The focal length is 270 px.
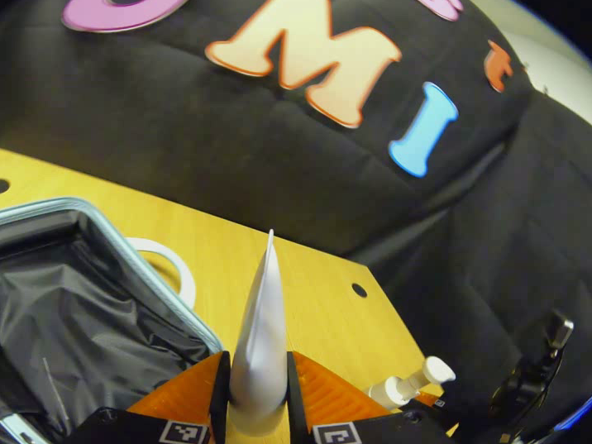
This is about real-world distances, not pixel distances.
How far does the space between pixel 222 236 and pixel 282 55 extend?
41.5 cm

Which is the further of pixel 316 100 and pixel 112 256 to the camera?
pixel 316 100

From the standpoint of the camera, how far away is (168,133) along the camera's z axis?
42.1 cm

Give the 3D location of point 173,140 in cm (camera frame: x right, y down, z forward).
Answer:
(-22.1, -17.7, 43.3)

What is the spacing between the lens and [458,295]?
70.1cm

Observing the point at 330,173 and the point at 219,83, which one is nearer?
the point at 219,83

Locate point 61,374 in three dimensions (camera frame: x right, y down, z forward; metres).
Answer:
(-0.210, 0.154, 0.128)

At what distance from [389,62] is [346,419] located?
626 mm

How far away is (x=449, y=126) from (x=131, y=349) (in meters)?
0.804

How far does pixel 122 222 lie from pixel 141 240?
13.4 centimetres

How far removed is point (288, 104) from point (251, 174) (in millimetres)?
174

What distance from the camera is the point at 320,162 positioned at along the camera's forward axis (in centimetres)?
54.3

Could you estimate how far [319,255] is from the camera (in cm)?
68.9

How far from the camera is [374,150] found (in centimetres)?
55.7

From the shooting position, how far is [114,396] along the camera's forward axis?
0.146m

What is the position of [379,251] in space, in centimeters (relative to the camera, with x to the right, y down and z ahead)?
(26.0, 10.0, 78.8)

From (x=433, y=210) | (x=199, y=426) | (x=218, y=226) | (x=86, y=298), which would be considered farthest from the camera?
(x=433, y=210)

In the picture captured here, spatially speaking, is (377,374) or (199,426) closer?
(199,426)

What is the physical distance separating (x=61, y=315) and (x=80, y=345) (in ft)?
0.143

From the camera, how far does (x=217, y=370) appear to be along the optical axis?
100mm

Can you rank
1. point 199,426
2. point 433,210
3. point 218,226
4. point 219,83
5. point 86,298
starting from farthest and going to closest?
point 433,210
point 218,226
point 219,83
point 86,298
point 199,426

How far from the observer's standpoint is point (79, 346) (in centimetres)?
16.6

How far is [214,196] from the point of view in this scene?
0.527 m
